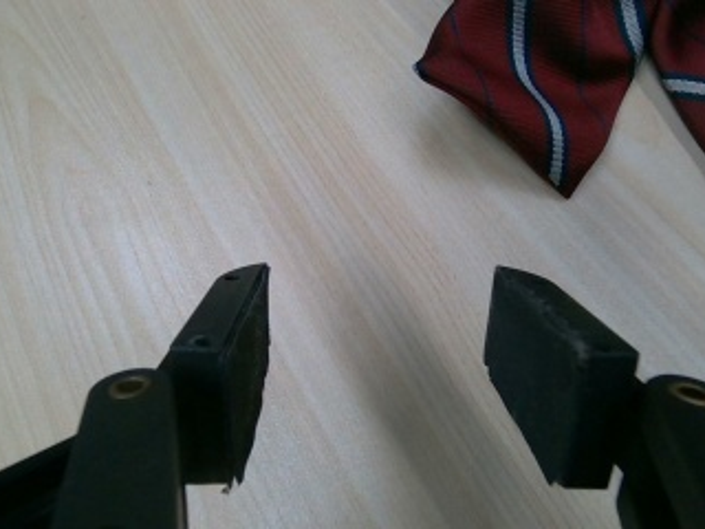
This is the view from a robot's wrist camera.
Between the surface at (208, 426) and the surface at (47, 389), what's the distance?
Estimated: 11.8 cm.

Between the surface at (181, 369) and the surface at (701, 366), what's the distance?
Estimated: 13.9 cm.

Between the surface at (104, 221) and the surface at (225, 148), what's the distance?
Estimated: 5.0 cm.

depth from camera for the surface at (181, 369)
6.7 cm or so.

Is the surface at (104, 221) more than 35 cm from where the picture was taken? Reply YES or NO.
NO.

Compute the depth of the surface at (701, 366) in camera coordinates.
13.5 cm or so.

